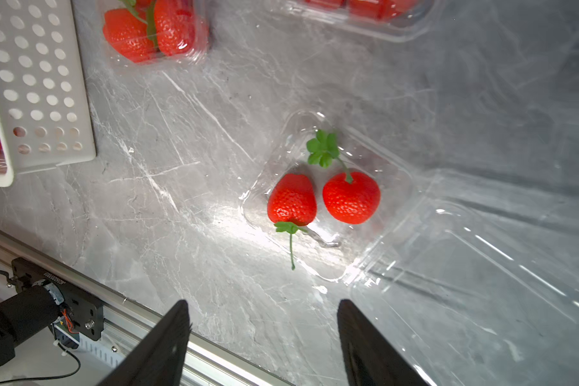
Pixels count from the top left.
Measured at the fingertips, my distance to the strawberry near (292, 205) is 3in.
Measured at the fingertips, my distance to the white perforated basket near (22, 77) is 11in.
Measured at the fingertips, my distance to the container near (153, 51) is 8in.
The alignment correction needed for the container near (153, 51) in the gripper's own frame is 4in left and 4in up.
